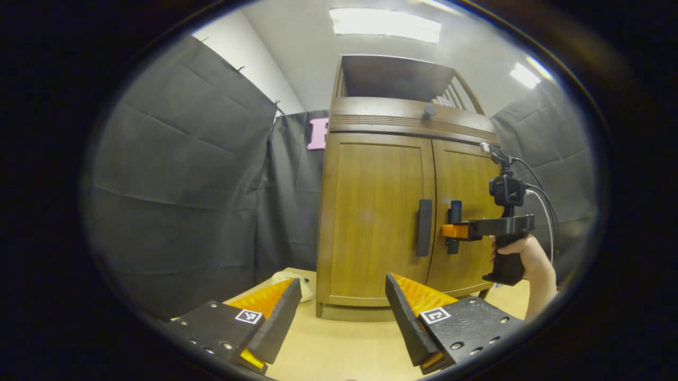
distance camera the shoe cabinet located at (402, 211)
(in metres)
~0.389 metres
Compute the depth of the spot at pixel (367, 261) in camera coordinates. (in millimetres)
~386 millimetres
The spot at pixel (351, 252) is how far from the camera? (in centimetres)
~39.3 centimetres
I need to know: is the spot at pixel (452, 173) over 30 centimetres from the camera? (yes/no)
yes
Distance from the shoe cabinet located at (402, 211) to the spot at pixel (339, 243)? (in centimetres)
~17.7 centimetres
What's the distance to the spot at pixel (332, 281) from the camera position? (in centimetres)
~38.9 centimetres
